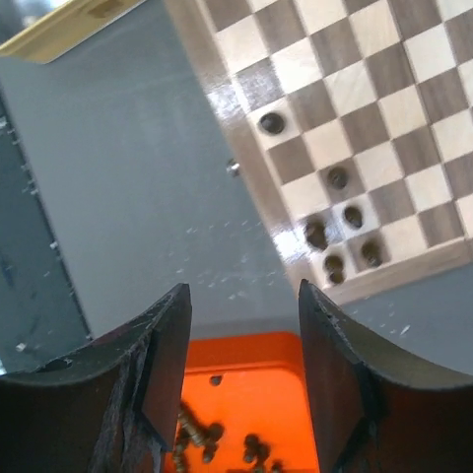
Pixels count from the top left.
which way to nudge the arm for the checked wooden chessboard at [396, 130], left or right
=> Hmm, right.
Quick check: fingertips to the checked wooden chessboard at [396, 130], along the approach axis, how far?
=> 16.5 centimeters.
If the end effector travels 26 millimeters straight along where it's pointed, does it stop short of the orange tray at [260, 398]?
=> Yes
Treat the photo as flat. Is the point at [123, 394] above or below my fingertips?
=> The point at [123, 394] appears below the fingertips in the photo.
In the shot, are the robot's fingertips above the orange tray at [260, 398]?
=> Yes.
